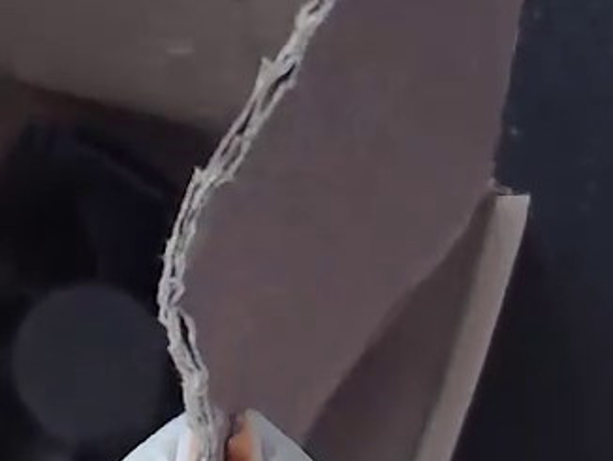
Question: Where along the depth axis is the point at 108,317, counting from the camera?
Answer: 25.9 cm

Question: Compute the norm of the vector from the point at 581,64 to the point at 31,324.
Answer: 16.1 cm

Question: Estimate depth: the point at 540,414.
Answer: 26.2 cm

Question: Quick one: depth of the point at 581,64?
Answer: 26.2 cm

